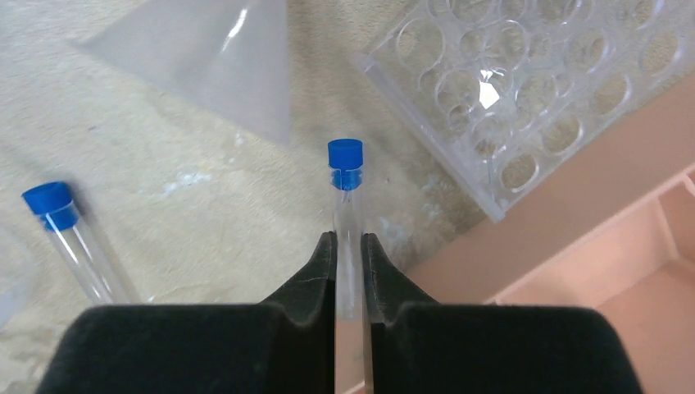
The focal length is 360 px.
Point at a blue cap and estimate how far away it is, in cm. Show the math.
Pixel: (49, 197)
Edge pixels: (43, 185), (57, 230)
Apparent span = √((57 - 43)² + (230 - 185)²) = 47 px
Physical span ≈ 1.8 cm
Depth = focal length · physical span / apparent span = 360 · 1.8 / 47 = 13.8 cm
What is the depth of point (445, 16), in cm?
13.1
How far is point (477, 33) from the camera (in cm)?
13.5
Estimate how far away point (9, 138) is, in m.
0.13
